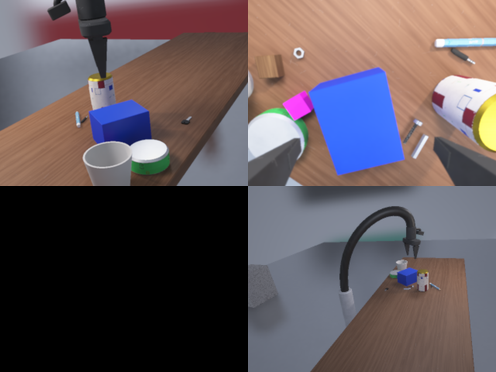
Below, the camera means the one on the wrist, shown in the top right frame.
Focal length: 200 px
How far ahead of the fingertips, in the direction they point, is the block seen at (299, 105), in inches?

5.6 inches

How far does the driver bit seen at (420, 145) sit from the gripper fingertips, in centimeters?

20.4 centimeters

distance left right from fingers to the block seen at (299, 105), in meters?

left: 0.089 meters

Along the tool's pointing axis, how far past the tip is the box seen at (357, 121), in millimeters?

97 millimeters

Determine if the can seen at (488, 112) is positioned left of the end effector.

no

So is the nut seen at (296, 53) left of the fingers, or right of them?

left

